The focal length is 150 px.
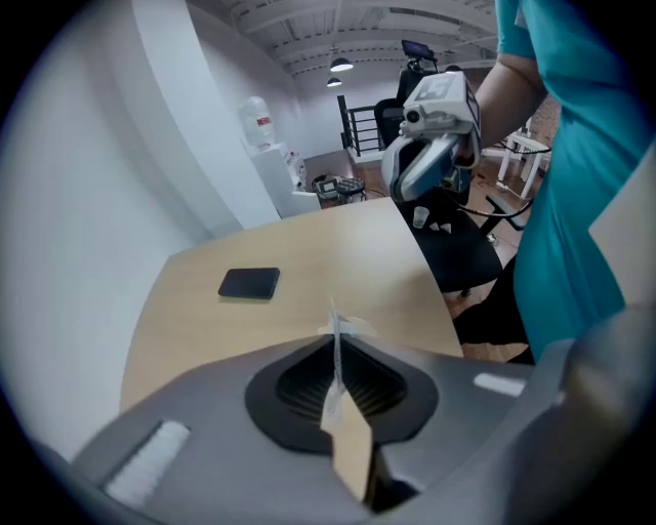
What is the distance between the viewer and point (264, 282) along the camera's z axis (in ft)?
0.991

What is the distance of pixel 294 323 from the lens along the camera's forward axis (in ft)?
0.799

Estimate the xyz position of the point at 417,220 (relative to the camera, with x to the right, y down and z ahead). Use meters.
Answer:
(0.421, -0.189, 0.667)

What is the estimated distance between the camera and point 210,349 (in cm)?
23.4

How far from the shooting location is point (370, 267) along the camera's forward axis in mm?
278

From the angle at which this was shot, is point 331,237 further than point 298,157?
No

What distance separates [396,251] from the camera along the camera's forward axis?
0.285 m

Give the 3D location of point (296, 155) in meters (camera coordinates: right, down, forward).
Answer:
(-0.513, -1.669, 2.146)

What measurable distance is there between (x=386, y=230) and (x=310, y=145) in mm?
3664

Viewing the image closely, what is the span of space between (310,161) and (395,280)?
359.4cm

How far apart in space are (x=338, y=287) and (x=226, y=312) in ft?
0.798

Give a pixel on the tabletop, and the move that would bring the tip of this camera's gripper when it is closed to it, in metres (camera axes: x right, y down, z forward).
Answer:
(308, 256), offset (-0.053, -0.062, 0.220)

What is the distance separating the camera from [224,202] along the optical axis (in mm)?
702

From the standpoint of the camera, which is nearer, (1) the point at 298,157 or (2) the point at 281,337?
(2) the point at 281,337

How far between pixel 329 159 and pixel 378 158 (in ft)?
3.375

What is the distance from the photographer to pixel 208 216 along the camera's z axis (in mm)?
741

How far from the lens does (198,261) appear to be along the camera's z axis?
429mm

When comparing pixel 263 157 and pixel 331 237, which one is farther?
pixel 263 157
